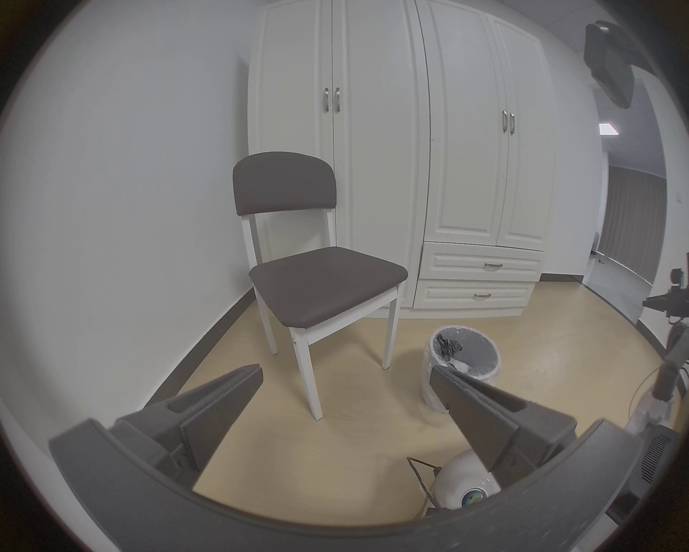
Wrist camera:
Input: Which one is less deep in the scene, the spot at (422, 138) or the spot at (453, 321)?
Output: the spot at (422, 138)
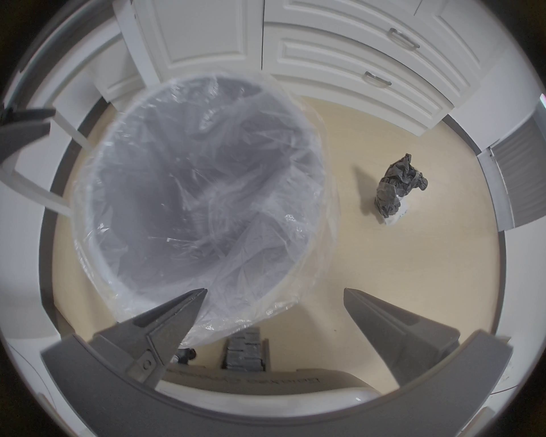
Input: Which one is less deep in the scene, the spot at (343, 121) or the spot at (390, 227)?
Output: the spot at (390, 227)
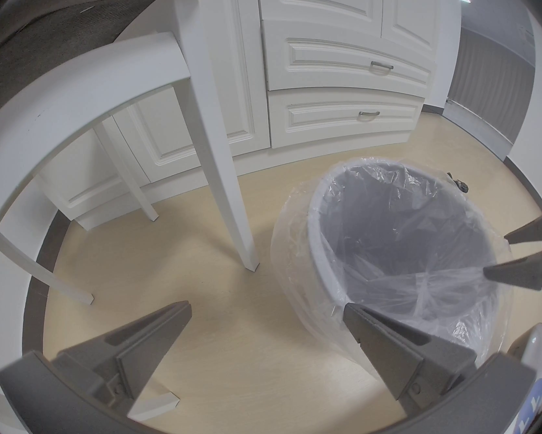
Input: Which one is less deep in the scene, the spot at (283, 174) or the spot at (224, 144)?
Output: the spot at (224, 144)
